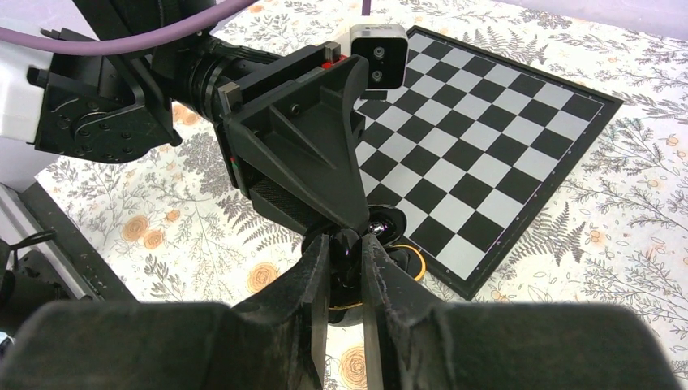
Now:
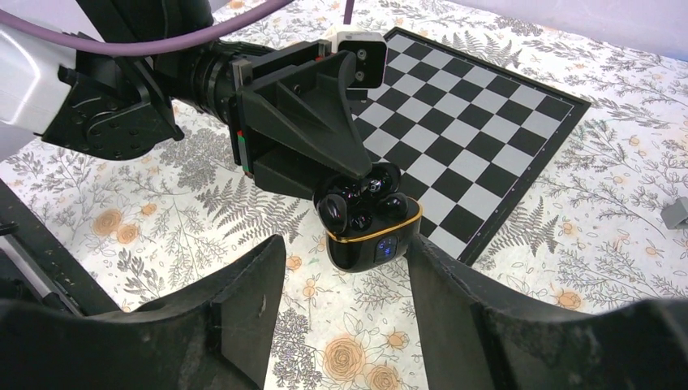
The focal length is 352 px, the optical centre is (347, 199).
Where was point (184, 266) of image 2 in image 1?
[206, 272]
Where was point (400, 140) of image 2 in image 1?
[417, 144]
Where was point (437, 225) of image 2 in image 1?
[455, 233]
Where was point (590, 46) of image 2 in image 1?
[624, 38]
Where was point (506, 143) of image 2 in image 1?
[529, 146]
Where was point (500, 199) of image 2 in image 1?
[521, 205]
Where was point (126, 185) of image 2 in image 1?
[152, 192]
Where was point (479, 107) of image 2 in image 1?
[501, 108]
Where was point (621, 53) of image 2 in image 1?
[659, 43]
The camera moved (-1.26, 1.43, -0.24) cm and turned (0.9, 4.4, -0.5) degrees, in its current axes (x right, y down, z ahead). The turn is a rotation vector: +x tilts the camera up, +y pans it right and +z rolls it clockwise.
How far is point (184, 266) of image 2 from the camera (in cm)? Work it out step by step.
Match in image 1: (206, 272)
Lens distortion: small
With the camera's turn undone = (206, 272) rotated by (-0.9, -4.4, 0.5) degrees = (172, 279)
Shift in y = 279 - 266 = 13 px
Pixels from centre = 279 - 199 = 80 px
Depth = (focal length * move down - pixels from centre * move ahead) / shift = (352 * 1.43 - 80 * (-0.24)) / 13 = (503.36 - (-19.2)) / 13 = 522.56 / 13 = 40.2 cm
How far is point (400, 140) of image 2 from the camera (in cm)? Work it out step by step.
Match in image 1: (417, 144)
Lens distortion: small
With the camera's turn undone = (417, 144) rotated by (-0.9, -4.4, 0.5) degrees = (390, 151)
Shift in y = 151 - 140 = 11 px
Pixels from centre = 151 - 199 = -48 px
Depth = (focal length * move down - pixels from centre * move ahead) / shift = (352 * 1.43 - (-48) * (-0.24)) / 11 = (503.36 - 11.52) / 11 = 491.84 / 11 = 44.7 cm
